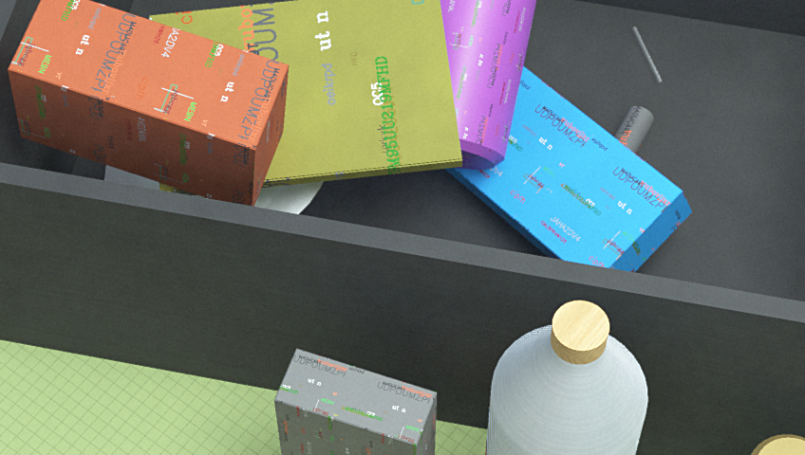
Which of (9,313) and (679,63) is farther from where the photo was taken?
(679,63)

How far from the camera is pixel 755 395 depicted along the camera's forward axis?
3.798ft

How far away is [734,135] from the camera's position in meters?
1.404

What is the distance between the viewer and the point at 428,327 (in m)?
1.169

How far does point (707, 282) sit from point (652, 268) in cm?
4.1

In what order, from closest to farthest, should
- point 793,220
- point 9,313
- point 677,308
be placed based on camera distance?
1. point 677,308
2. point 9,313
3. point 793,220

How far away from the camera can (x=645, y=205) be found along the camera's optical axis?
128.0cm

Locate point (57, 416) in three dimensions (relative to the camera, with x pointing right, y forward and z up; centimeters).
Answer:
(-24.1, 128.3, -13.2)

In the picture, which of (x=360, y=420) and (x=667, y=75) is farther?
(x=667, y=75)

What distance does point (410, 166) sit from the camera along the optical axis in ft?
3.979

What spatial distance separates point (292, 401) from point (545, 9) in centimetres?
49.9

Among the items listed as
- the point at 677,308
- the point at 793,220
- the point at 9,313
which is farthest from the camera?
the point at 793,220

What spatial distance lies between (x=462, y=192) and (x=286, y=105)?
7.77 inches

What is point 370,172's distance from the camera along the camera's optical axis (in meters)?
1.214

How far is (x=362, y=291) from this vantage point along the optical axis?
1147 millimetres

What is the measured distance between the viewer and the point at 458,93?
1262 mm

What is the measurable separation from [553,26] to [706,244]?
0.228m

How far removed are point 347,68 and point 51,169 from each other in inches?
9.64

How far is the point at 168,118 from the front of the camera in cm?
111.7

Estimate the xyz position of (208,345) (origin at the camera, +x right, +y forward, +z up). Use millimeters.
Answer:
(-133, 1254, -81)

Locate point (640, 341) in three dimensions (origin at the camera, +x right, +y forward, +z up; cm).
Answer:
(14.6, 112.9, -7.0)

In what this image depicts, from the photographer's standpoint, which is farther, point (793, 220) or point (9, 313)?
point (793, 220)

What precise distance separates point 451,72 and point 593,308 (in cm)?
33.5
